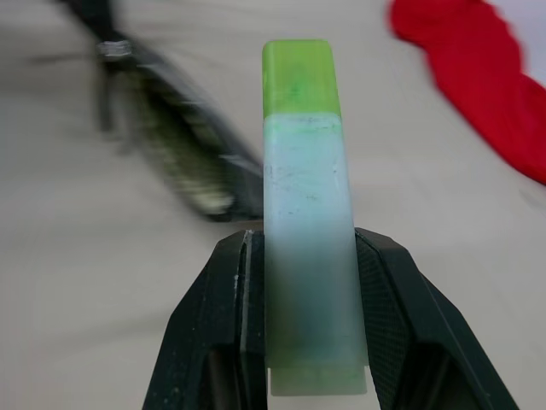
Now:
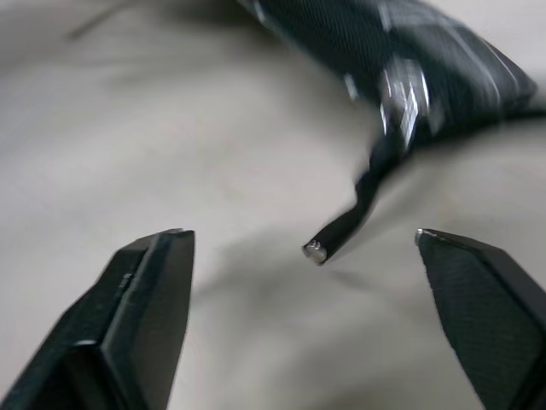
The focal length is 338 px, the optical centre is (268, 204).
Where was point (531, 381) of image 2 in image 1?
on the gripper
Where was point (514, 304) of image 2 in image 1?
on the gripper
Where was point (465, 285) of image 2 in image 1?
on the gripper
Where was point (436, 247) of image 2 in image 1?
on the gripper
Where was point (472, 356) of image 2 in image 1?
on the gripper
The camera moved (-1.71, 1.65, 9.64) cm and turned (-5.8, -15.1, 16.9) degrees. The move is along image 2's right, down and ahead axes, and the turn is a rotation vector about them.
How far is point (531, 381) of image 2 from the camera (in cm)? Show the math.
In image 1: it moves with the camera, so can't triangulate
Estimated depth ≈ 6.0 cm
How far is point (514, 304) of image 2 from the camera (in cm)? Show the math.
In image 1: it moves with the camera, so can't triangulate
Estimated depth ≈ 6.3 cm
